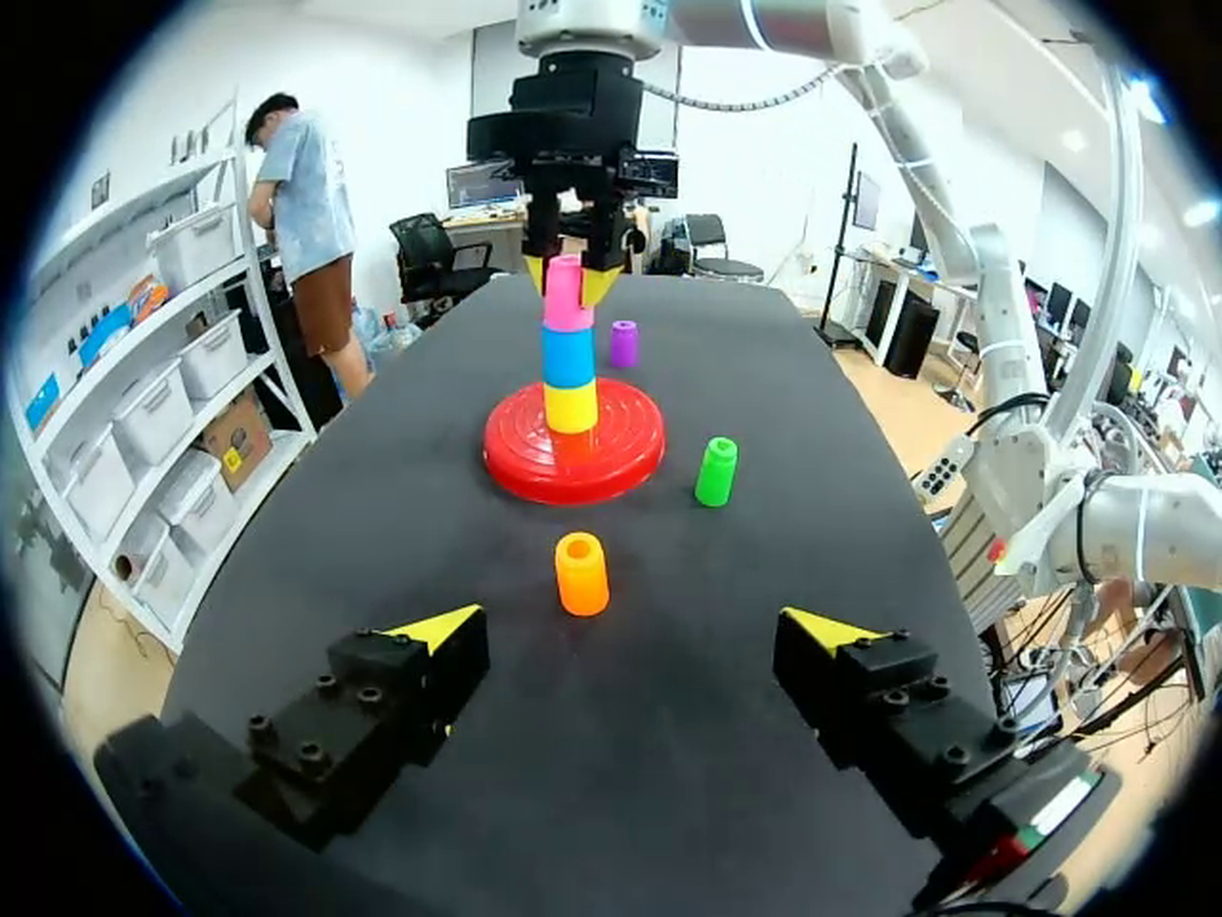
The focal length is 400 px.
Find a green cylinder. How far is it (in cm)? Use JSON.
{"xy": [715, 482], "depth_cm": 31.0}
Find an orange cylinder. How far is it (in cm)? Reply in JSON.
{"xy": [579, 553], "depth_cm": 23.4}
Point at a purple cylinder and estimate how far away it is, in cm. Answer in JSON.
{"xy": [625, 342], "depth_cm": 48.2}
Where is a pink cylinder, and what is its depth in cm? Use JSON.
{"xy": [562, 300], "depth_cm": 28.2}
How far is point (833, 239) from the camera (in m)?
2.869
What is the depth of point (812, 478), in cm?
35.4
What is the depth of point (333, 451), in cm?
36.4
